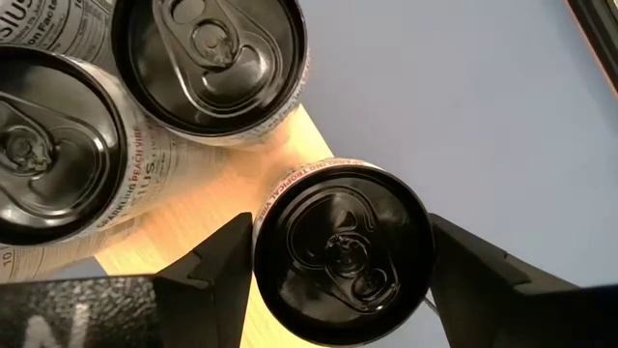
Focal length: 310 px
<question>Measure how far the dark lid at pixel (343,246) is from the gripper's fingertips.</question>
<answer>0.013 m</answer>
